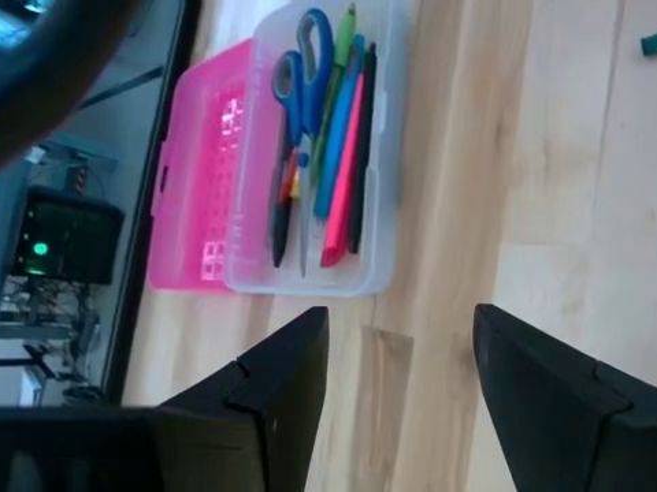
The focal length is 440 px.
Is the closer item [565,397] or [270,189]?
[565,397]

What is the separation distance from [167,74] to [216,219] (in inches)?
8.40

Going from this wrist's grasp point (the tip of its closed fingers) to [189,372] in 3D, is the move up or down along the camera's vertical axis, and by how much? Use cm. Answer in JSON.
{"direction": "down", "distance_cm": 9.6}

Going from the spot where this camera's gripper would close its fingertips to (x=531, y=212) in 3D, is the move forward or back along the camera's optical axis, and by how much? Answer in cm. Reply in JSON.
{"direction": "forward", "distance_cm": 11.1}

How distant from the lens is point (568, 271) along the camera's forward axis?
0.202m

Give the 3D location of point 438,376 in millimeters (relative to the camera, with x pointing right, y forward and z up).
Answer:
(61, 240, -72)

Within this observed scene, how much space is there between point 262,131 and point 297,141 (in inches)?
1.97

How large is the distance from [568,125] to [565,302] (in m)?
0.089

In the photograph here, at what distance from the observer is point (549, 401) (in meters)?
0.068

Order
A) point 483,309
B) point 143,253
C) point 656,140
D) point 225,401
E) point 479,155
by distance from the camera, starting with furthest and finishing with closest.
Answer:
point 143,253, point 479,155, point 656,140, point 483,309, point 225,401

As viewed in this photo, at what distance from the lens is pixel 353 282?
0.946 feet

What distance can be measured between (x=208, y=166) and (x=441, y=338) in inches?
11.76

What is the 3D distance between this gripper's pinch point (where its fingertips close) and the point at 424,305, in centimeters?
15.1

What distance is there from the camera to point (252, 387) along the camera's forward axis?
0.066 m

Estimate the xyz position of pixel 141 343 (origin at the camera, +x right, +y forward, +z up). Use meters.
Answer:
(-0.198, 0.487, -0.105)

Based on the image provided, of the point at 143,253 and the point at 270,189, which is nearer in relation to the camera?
the point at 270,189

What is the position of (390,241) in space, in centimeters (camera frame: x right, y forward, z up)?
(3.8, 26.8, 0.3)

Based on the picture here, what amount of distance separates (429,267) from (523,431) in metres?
0.182

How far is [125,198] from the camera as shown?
2.800m

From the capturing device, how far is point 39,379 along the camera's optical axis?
110.70 inches

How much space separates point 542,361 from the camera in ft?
0.233

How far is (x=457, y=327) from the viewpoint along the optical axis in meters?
0.237

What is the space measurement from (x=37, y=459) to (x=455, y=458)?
0.228 meters

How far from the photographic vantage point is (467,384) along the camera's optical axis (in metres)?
0.228

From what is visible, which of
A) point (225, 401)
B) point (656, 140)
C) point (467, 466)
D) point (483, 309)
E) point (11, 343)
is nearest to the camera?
point (225, 401)

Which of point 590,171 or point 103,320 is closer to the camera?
point 590,171

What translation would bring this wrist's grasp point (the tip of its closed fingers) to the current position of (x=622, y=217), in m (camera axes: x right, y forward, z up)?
(0.114, 0.081, 0.033)
